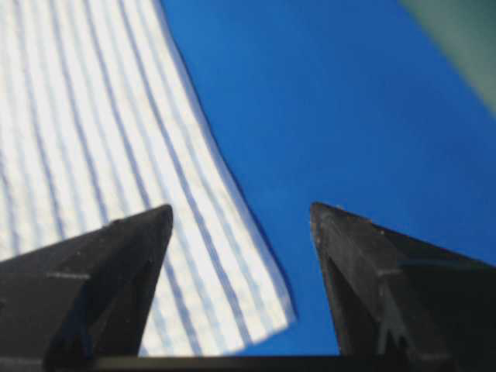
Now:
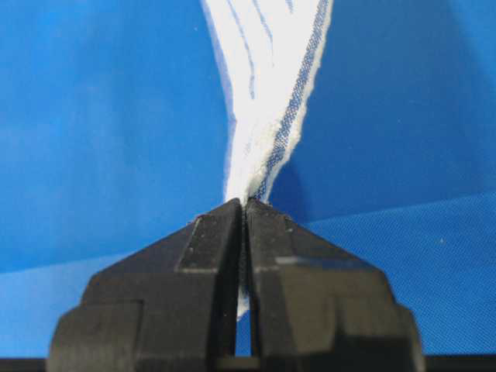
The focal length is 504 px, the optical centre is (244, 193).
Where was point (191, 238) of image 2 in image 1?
on the gripper
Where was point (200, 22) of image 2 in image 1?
out of view
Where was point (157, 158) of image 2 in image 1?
out of view
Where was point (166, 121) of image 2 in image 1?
out of view
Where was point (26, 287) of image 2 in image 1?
out of view
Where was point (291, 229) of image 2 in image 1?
on the gripper
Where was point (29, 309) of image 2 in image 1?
out of view
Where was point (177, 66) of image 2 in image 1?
out of view
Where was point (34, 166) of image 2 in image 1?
out of view
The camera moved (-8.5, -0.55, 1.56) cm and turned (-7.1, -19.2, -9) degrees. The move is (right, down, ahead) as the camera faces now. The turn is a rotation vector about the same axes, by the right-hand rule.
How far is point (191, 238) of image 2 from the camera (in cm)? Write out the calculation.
In image 1: it moves with the camera, so can't triangulate
Depth ~ 10.6 cm
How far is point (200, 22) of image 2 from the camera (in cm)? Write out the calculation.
In image 1: out of view, so can't triangulate
Depth ~ 38.2 cm
